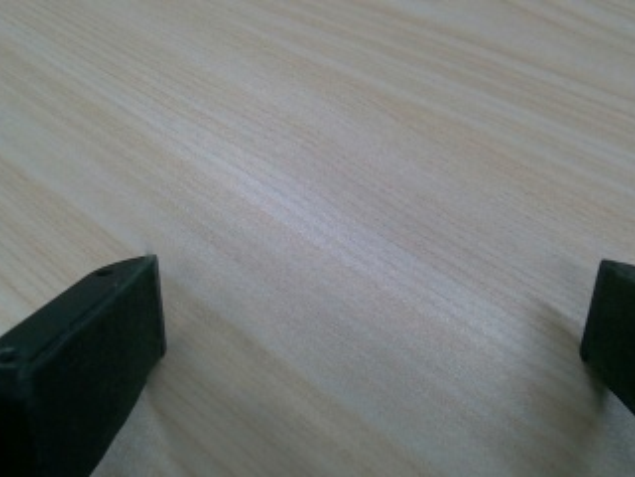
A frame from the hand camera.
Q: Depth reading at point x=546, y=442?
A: 0.09 m
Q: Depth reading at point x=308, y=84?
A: 0.14 m
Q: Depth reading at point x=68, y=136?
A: 0.13 m
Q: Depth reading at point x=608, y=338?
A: 0.08 m
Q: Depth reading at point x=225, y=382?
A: 0.10 m
